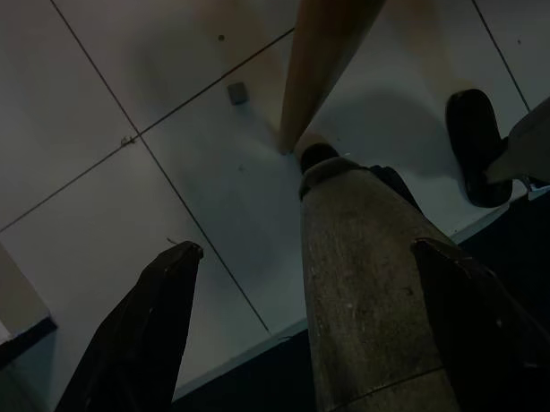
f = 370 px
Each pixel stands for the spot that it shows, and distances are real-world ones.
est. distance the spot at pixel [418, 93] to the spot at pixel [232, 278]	44.8 cm
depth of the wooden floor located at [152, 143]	wooden floor not found
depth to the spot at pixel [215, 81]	59.9 cm
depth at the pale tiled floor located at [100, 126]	62.2 cm
